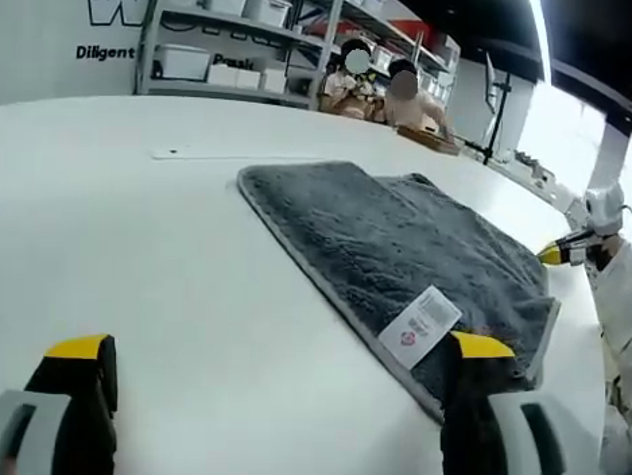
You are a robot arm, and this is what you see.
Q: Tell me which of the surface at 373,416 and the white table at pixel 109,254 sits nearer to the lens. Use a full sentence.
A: Of the surface at 373,416 and the white table at pixel 109,254, the lower depth value goes to the surface at 373,416.
